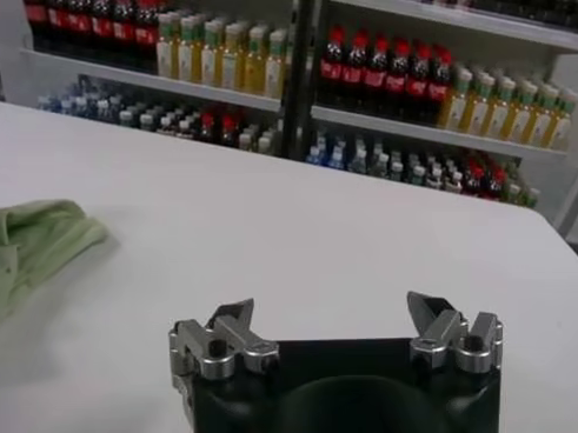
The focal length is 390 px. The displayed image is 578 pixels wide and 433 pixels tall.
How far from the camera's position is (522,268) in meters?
0.47

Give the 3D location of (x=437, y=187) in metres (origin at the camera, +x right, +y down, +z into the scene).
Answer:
(0.533, -0.104, 1.361)

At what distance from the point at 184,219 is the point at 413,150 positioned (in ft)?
4.17

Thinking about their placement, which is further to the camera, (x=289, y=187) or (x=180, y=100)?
(x=180, y=100)

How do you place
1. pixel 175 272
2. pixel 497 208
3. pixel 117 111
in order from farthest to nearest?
1. pixel 117 111
2. pixel 497 208
3. pixel 175 272

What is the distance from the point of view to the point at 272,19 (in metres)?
1.50

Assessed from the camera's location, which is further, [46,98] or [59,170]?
[46,98]

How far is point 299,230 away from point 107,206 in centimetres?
22.6

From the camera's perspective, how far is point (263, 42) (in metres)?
1.29

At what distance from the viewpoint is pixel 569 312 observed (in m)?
0.41

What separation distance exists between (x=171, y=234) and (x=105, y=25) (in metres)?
1.18

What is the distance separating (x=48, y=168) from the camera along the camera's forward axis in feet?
1.74

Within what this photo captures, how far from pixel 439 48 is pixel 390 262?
1138 millimetres

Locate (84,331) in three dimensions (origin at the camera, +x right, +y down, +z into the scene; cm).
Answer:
(-15.8, 8.9, 31.5)

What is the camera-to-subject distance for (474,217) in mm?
581

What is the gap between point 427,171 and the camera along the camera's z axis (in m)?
1.42

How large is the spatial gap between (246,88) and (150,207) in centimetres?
96.9

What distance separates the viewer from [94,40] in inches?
53.18

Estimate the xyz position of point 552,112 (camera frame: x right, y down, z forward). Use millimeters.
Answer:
(871, -345, 1214)

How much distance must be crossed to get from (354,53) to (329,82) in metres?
0.12

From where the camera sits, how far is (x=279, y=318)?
35.2cm

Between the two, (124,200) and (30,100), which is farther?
(30,100)

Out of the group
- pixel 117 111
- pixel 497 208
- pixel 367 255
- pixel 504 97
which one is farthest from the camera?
pixel 117 111
